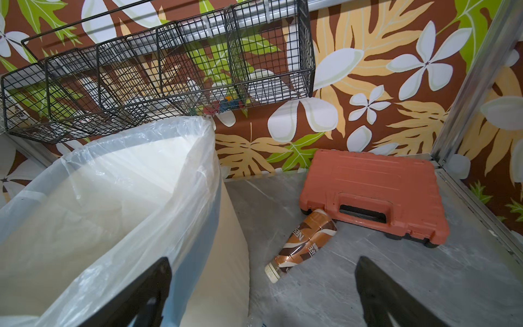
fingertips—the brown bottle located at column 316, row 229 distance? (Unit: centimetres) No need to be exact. about 30 cm
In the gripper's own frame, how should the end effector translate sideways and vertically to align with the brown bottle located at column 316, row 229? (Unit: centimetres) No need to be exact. right by 11 cm / down by 19 cm
